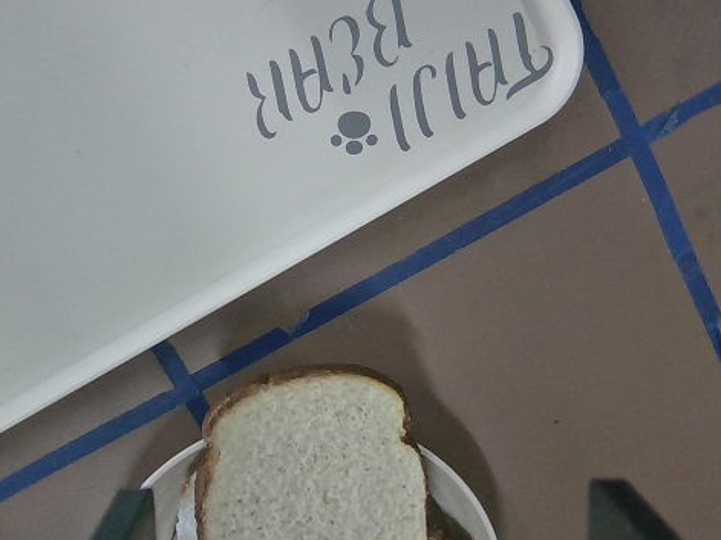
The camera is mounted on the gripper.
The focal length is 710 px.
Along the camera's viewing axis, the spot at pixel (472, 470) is 15 in out.
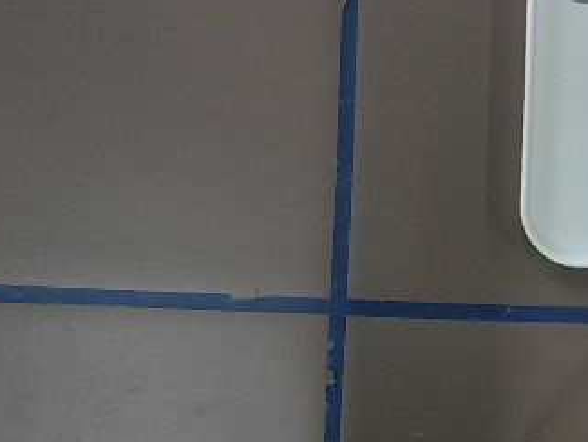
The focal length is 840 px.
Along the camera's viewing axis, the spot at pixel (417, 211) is 19 in out.
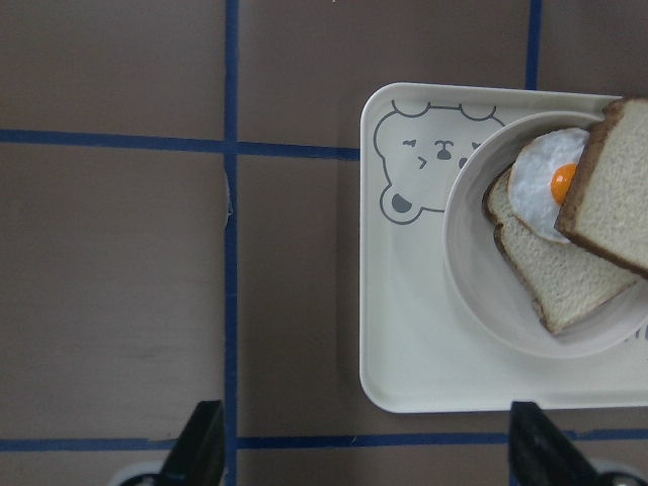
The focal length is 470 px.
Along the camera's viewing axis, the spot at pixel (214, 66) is 15 in out.
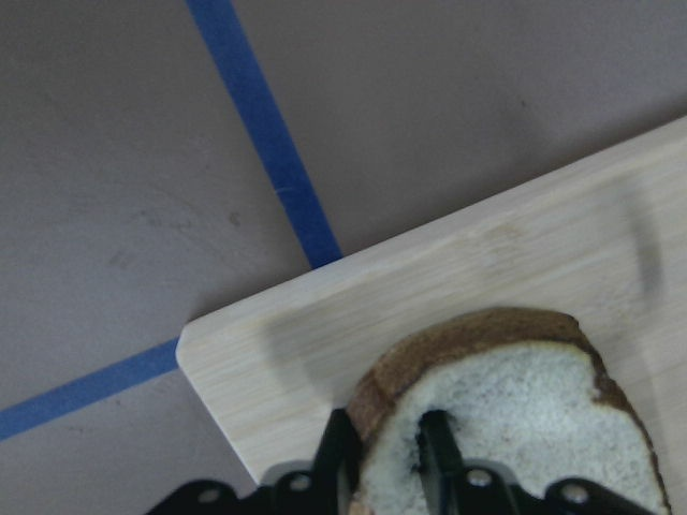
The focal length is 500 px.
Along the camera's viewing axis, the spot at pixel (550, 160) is 6 in out.
